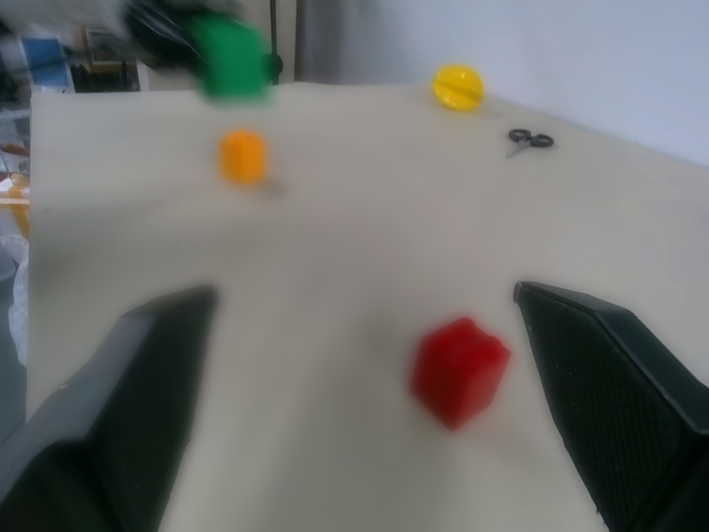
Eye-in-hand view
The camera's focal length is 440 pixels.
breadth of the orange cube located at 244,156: 4.1 cm.
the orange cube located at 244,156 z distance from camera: 39.9 cm.
